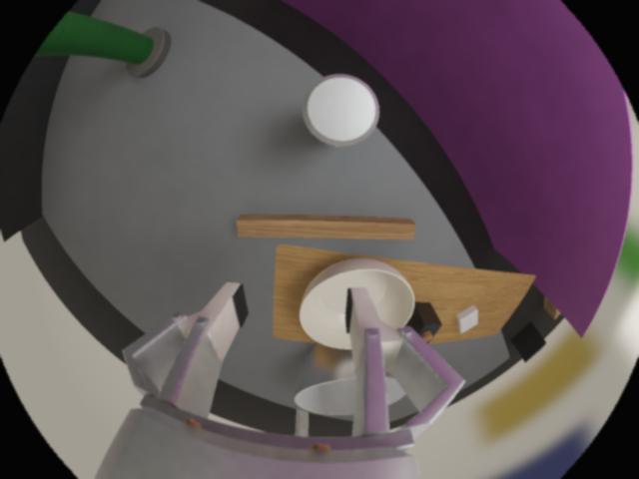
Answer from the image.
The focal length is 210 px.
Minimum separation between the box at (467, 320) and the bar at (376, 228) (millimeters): 280mm
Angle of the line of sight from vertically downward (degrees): 27 degrees
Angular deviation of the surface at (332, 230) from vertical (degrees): 90 degrees
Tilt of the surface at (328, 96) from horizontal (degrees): 0 degrees
